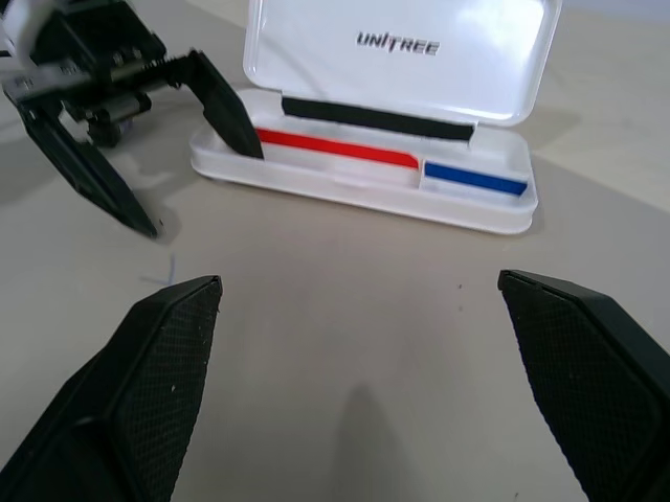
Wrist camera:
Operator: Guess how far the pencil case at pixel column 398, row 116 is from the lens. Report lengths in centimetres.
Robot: Roughly 28.0 centimetres.
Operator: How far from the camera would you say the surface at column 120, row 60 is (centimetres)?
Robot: 20.6 centimetres, roughly.
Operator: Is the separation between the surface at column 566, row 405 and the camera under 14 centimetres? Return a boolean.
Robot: True
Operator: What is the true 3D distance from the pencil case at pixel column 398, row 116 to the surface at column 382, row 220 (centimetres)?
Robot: It's about 8.7 centimetres.
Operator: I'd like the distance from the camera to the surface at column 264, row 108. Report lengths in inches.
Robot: 12.1 inches or so.
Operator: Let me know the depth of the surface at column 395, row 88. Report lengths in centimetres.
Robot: Maybe 27.1 centimetres.
